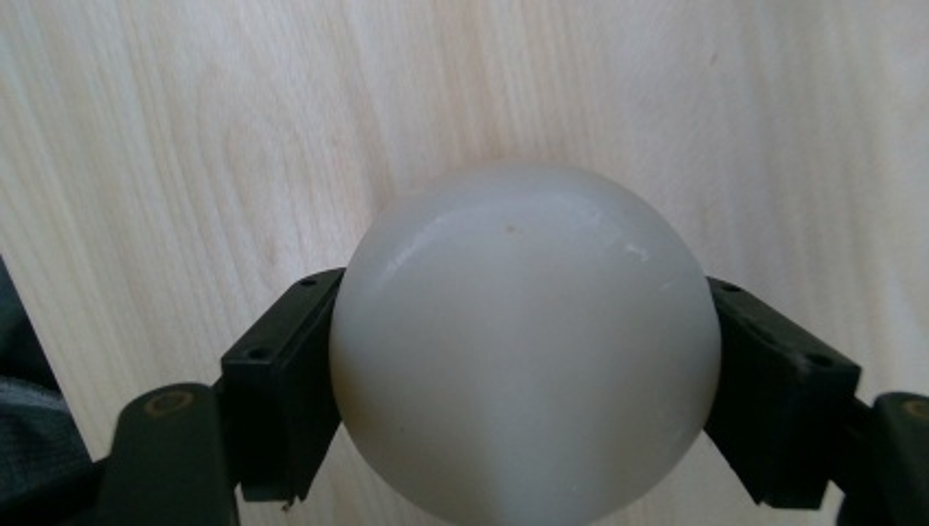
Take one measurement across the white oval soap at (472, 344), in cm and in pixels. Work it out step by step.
Actual size ≈ 6.2 cm
Edges: (331, 344), (719, 344)
Size in pixels = 719 - 331 = 388 px
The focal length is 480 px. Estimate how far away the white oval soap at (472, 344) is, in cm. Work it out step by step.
Distance from the camera = focal length · actual size / size in pixels = 480 · 6.2 / 388 = 7.7 cm
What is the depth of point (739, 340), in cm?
7.6
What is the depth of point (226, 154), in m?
0.12
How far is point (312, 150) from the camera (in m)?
0.12
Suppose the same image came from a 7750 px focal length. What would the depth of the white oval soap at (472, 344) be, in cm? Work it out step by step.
Distance from the camera = focal length · actual size / size in pixels = 7750 · 6.2 / 388 = 123.8 cm
